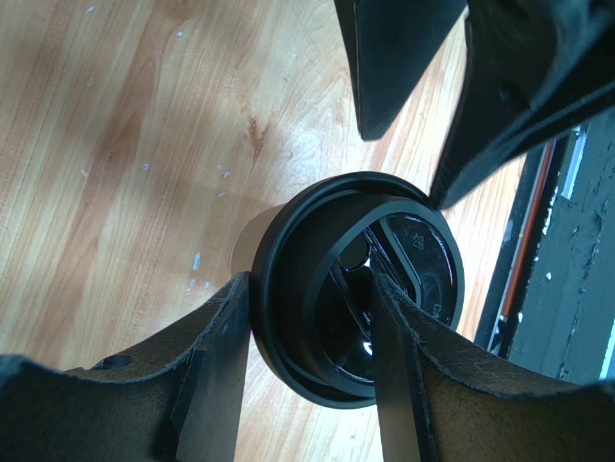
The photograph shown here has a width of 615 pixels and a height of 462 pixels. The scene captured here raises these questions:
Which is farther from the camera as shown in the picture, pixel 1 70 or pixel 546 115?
pixel 1 70

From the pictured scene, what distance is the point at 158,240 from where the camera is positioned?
21.1cm

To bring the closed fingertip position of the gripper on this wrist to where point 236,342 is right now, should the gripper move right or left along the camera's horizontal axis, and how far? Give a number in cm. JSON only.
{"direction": "left", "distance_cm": 2.0}

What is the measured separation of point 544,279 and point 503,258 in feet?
0.148

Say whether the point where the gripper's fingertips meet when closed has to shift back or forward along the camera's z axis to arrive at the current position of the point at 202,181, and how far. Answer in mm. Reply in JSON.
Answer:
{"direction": "forward", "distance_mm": 69}

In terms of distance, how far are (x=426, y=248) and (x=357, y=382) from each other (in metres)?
0.053

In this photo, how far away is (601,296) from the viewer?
358 mm

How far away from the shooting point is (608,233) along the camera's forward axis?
0.358m

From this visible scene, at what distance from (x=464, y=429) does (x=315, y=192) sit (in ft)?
0.322

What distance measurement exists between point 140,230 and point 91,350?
0.062m

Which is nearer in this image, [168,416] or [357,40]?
[168,416]

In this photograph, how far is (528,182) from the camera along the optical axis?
1.065ft

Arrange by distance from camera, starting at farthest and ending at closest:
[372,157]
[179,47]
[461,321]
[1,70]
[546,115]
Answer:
[461,321] → [372,157] → [179,47] → [1,70] → [546,115]

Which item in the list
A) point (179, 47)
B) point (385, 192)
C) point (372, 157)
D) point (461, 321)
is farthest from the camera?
point (461, 321)

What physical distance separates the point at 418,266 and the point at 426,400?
0.084 meters

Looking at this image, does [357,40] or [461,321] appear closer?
[357,40]

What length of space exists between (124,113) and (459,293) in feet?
0.566

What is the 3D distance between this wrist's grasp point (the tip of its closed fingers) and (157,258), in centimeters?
9.9

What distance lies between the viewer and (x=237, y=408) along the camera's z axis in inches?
4.58

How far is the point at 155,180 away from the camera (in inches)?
8.22

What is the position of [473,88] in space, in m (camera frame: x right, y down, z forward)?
(0.041, -0.035, 0.102)

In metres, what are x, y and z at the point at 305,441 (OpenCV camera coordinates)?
(-0.001, 0.128, 0.252)

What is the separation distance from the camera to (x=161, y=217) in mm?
211

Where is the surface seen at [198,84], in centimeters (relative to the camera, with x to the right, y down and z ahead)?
(-5.6, -7.5, 21.5)

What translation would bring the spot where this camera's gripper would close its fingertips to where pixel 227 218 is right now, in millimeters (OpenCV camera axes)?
(-44, -27, 76)

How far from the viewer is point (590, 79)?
11.1cm

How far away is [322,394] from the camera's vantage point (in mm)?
144
